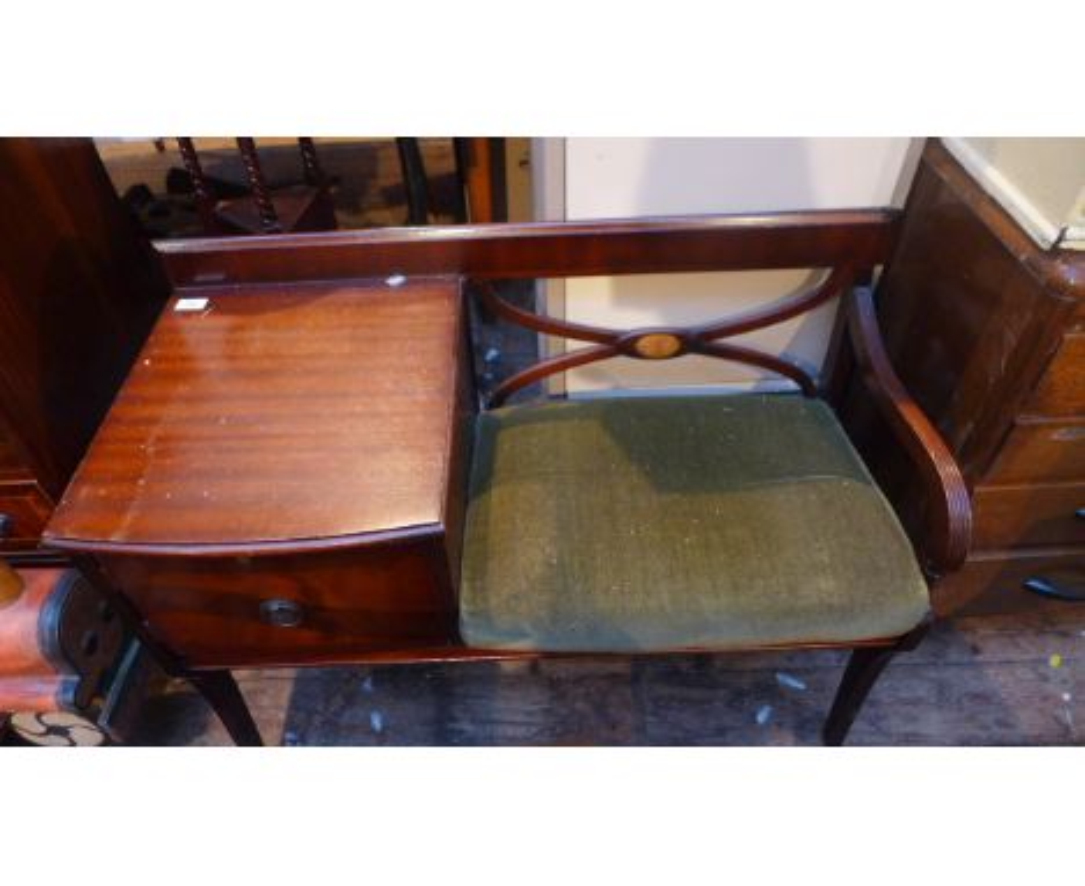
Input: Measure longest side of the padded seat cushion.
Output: Best guess, 0.512 m.
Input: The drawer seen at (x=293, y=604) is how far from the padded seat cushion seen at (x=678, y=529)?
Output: About 0.444 m.
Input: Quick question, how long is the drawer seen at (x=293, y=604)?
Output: It's about 0.337 m long.
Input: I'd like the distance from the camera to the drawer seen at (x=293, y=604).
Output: Looks like 1.058 m.
